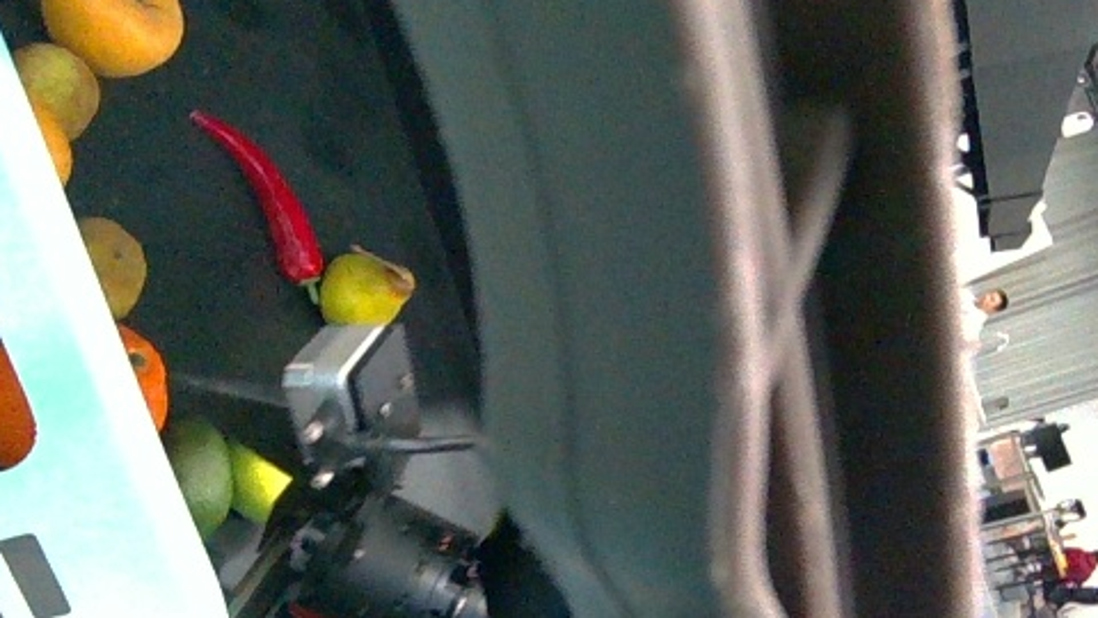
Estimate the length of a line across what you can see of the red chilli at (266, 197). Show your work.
Physical size ~ 13.8 cm
Endpoints: (221, 121), (316, 280)
Size in pixels = sqrt((316 - 221)**2 + (280 - 121)**2) = 185 px
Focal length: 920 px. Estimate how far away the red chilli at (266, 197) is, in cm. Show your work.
Distance = focal length * physical size / size in pixels = 920 * 13.8 / 185 = 68.6 cm
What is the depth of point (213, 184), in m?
0.684
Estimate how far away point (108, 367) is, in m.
0.202
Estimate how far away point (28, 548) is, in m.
0.219
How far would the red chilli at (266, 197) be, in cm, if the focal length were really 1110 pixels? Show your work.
Distance = focal length * physical size / size in pixels = 1110 * 13.8 / 185 = 82.8 cm
